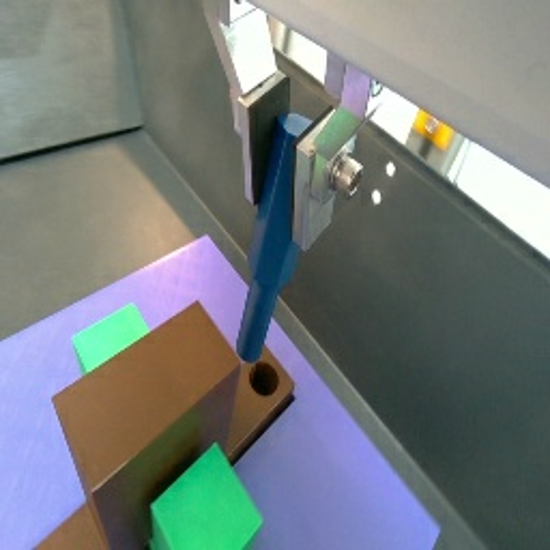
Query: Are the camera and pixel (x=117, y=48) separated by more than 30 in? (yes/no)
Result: No.
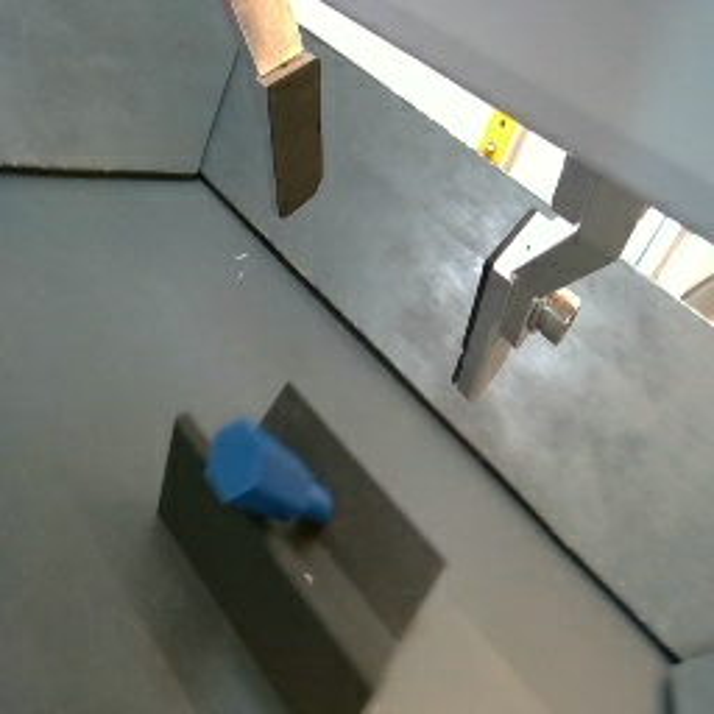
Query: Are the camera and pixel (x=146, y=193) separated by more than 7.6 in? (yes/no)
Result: Yes.
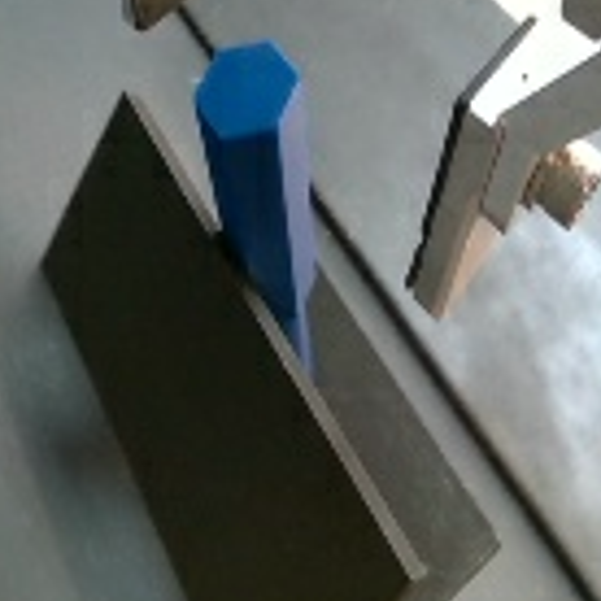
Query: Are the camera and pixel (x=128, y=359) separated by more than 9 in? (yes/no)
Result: No.
